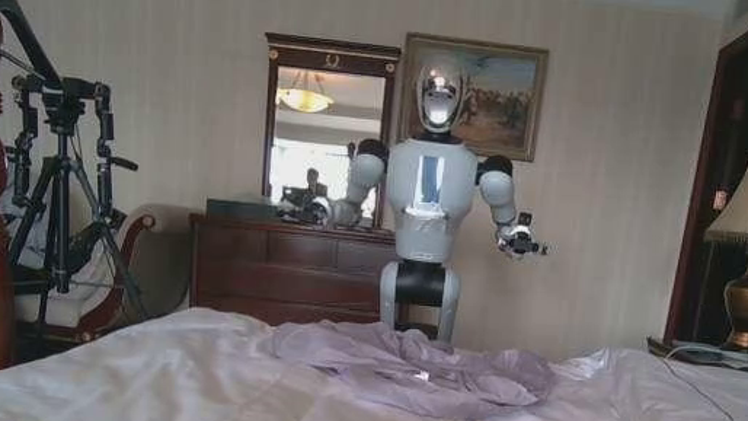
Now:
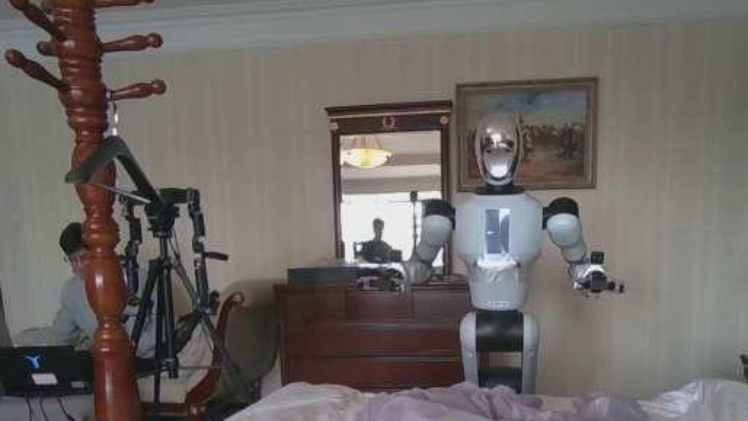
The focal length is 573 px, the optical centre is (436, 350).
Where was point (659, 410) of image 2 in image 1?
[566, 373]
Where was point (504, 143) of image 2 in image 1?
[446, 88]
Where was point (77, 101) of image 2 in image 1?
out of view
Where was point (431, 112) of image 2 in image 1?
[378, 57]
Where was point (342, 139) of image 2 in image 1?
[281, 71]
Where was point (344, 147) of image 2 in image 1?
[282, 84]
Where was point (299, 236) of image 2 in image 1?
[223, 167]
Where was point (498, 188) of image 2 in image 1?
[436, 136]
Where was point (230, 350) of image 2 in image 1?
[134, 276]
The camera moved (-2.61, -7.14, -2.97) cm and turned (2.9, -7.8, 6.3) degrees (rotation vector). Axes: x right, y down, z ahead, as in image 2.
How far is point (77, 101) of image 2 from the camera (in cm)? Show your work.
Same point in image 1: out of view, so can't triangulate
Depth by eye ≈ 114.9 cm
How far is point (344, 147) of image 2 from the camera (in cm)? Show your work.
Same point in image 1: (282, 84)
Lens distortion: small
Corrected for the turn = (282, 84) rotated by (-2.9, 7.8, -6.3) degrees = (340, 139)
Shift in y = 139 − 147 = -8 px, too small to triangulate
Depth by eye ≈ 337.4 cm
